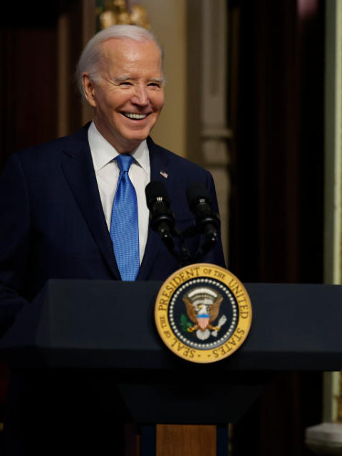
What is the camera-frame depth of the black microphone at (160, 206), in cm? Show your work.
Opposite edges: (156, 180), (164, 239)
Actual span across the line of sight ≈ 12.0 cm
Span in the image = sqrt((164 - 156)^2 + (239 - 180)^2) = 60 px
Focal length ≈ 4560 px
Distance = focal length * actual span / span in the image = 4560 * 12.0 / 60 = 912.0 cm
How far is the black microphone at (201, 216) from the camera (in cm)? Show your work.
Opposite edges: (195, 184), (208, 250)
Actual span across the line of sight ≈ 13.7 cm
Span in the image = sqrt((208 - 195)^2 + (250 - 184)^2) = 67 px
Distance = focal length * actual span / span in the image = 4560 * 13.7 / 67 = 932.4 cm
